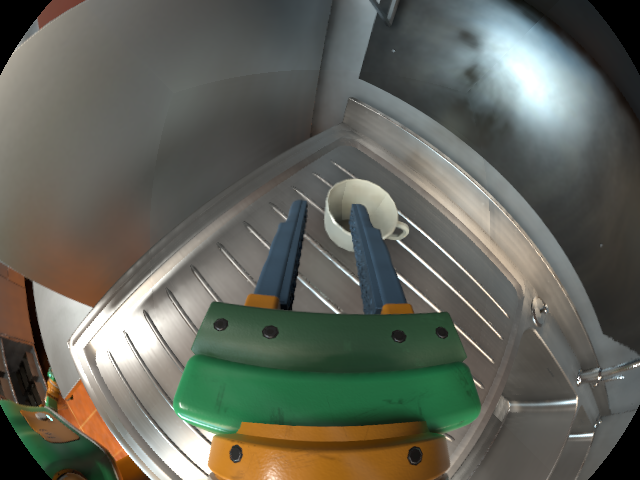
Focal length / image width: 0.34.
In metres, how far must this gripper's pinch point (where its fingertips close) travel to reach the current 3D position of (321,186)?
0.164

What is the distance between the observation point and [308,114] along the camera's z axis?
43.8cm

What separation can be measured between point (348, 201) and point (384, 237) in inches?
3.29

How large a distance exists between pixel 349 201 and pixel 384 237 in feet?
0.274

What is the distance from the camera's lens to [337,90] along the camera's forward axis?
37.6cm

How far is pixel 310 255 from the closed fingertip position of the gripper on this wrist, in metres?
0.109

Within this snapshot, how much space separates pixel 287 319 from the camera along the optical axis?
0.197 ft

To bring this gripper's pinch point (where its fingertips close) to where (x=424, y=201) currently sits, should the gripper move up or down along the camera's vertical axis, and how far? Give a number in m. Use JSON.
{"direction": "up", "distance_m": 0.045}

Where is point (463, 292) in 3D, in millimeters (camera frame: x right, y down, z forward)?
(216, 79, 271)

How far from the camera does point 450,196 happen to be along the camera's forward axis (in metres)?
0.346

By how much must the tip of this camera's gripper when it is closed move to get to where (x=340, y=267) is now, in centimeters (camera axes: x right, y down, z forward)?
(1.8, 5.5, 9.6)

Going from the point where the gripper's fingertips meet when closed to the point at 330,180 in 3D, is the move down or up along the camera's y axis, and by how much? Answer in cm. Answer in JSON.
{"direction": "up", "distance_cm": 7.1}

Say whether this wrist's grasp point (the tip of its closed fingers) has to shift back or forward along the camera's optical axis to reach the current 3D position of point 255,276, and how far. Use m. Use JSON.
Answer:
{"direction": "forward", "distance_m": 0.077}

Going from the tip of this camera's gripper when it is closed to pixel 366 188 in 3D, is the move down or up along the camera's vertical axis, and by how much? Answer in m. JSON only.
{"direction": "up", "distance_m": 0.041}

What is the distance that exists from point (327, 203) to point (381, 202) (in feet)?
0.250

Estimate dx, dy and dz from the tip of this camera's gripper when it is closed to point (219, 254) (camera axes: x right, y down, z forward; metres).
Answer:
(-0.131, 0.040, 0.082)

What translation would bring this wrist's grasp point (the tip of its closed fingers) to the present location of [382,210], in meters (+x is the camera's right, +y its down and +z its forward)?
(0.071, -0.015, 0.094)

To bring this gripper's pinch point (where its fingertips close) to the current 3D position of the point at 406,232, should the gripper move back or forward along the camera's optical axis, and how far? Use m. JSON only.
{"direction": "forward", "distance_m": 0.076}

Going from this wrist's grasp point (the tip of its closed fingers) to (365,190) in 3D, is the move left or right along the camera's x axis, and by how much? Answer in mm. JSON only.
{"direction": "right", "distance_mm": 50}

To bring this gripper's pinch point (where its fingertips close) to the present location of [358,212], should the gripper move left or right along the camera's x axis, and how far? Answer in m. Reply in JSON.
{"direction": "right", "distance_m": 0.020}
